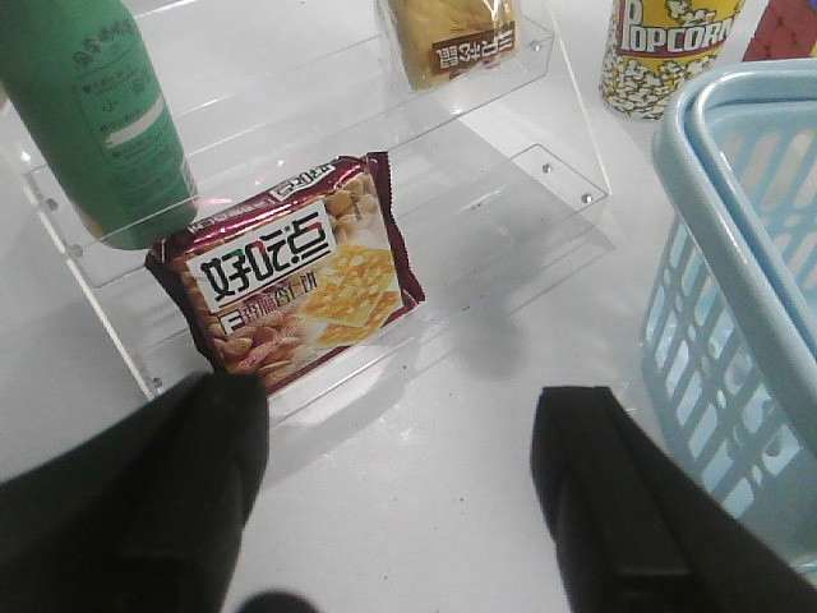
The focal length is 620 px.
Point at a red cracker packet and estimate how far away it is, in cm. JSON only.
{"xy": [291, 282], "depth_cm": 36.0}
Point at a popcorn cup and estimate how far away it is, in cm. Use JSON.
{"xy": [667, 52], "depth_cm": 52.3}
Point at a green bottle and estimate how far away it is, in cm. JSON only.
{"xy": [96, 115], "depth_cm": 28.8}
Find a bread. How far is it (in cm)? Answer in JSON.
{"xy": [453, 36], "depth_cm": 40.3}
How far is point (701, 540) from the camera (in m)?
0.074
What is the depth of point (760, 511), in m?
0.285
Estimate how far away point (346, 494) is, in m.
0.370
